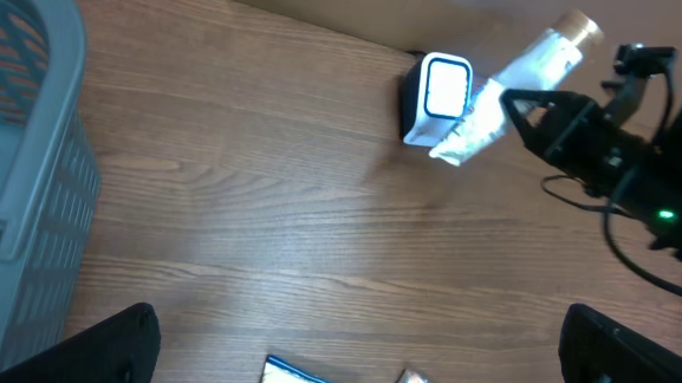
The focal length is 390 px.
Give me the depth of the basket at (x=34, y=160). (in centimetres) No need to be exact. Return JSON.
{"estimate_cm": 20}
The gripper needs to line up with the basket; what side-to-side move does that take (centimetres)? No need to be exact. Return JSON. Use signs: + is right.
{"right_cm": -17}
